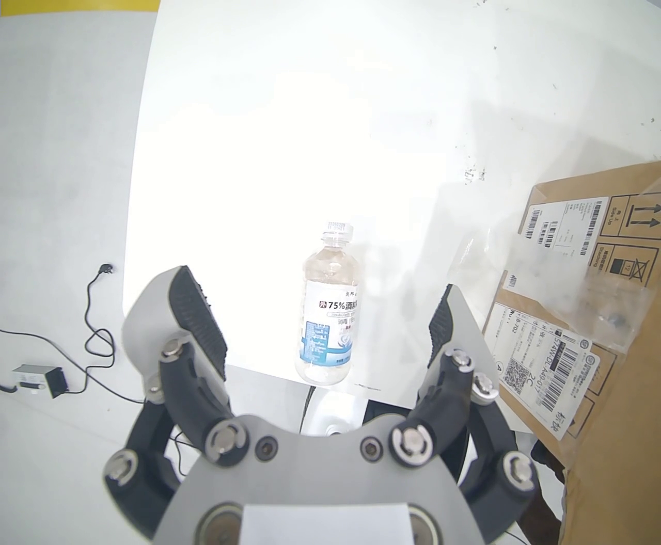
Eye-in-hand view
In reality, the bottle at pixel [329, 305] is 5.8 cm wide.
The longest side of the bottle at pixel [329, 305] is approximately 18.0 cm.
